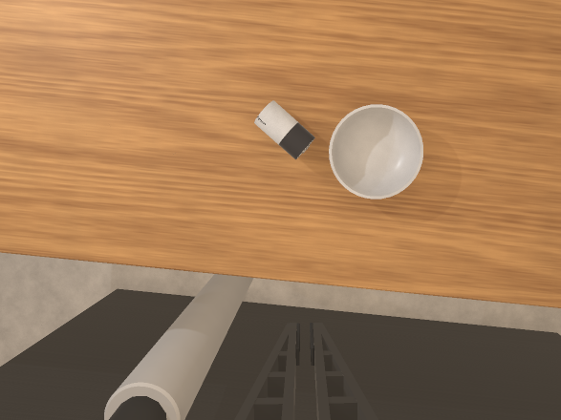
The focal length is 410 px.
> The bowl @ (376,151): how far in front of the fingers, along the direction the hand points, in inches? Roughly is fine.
about 12 in
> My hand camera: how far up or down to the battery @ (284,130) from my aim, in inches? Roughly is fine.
up 4 in
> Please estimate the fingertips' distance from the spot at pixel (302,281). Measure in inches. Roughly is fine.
about 13 in
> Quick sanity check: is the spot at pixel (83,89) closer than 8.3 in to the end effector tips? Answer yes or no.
no
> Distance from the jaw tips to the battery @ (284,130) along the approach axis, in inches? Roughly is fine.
about 11 in
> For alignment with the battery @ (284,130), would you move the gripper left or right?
left
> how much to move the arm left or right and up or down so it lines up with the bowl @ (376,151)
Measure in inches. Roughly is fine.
right 3 in, then up 3 in
